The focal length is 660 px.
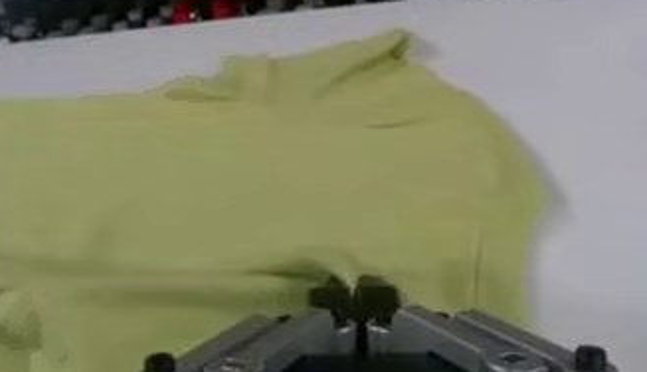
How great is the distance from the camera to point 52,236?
0.38m

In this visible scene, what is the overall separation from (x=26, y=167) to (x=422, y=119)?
0.27 m

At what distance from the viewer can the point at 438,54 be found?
48.6cm

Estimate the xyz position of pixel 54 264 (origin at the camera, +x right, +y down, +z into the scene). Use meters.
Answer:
(-0.146, 0.042, 0.362)

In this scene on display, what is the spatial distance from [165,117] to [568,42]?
298mm

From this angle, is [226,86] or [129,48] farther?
[129,48]

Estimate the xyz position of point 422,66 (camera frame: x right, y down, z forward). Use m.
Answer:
(0.072, -0.087, 0.473)

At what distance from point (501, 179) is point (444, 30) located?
0.20 m

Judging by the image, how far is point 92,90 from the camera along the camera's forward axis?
0.53 meters

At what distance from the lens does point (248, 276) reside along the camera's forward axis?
0.32 meters

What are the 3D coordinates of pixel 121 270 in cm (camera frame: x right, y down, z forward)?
(-10.7, 4.4, 35.1)

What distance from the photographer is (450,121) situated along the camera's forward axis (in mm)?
409

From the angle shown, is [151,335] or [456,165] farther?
[456,165]

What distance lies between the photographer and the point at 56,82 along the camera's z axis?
1.815 feet

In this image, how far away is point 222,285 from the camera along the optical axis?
11.93 inches

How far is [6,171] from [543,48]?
1.267 feet

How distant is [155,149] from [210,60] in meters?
0.12

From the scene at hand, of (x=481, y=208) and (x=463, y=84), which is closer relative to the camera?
(x=481, y=208)

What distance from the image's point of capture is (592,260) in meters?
0.30

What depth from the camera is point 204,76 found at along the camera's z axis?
516 mm

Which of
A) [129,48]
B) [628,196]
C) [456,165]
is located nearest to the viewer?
[628,196]

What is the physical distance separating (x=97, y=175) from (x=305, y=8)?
2.819ft

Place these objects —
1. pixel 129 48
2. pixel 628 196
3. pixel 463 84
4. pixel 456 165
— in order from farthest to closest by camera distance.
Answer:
pixel 129 48 > pixel 463 84 > pixel 456 165 > pixel 628 196
